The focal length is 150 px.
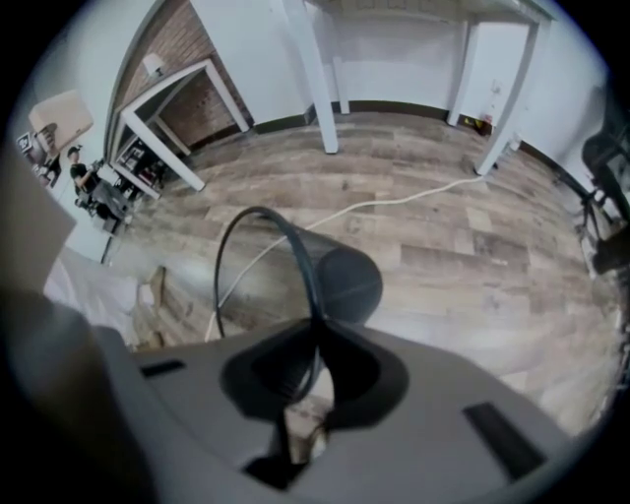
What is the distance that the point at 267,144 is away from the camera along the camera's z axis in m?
0.87

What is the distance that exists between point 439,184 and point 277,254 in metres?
0.70

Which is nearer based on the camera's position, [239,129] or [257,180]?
[257,180]

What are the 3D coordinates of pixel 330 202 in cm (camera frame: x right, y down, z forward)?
(4.7, -17.8, 54.9)

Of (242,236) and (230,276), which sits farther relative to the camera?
(242,236)

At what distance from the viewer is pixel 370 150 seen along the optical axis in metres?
0.62

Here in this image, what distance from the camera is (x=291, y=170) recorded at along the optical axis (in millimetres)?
677

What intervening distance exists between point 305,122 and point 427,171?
82.9cm

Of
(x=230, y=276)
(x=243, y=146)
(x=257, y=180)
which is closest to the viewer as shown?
(x=230, y=276)

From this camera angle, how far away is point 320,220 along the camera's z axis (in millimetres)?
527

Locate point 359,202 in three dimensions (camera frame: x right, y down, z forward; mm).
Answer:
(155, -171, 521)

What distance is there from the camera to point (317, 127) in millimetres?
811

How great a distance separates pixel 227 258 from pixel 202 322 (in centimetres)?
29.5

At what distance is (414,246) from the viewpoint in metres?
0.42

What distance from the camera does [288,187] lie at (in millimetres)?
632

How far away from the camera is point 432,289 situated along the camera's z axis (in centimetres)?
35.8

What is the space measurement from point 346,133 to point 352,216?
23.37 inches
